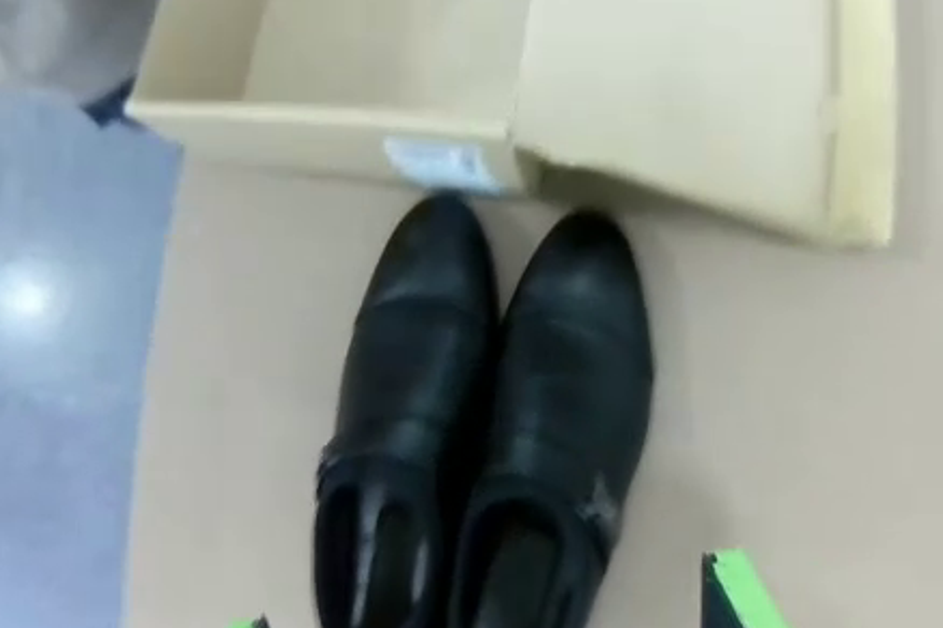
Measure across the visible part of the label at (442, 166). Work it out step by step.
Physical size ≈ 5.1 cm
Edge pixels: (393, 162), (490, 170)
Size in pixels = √((490 - 393)² + (170 - 162)²) = 97 px
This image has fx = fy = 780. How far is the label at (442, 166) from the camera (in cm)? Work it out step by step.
Depth = focal length × physical size / size in pixels = 780 × 5.1 / 97 = 41.0 cm
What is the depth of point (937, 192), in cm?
40.5
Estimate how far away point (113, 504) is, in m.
1.581
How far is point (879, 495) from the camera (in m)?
0.406
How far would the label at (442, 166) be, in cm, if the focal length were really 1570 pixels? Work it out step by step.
Depth = focal length × physical size / size in pixels = 1570 × 5.1 / 97 = 82.5 cm
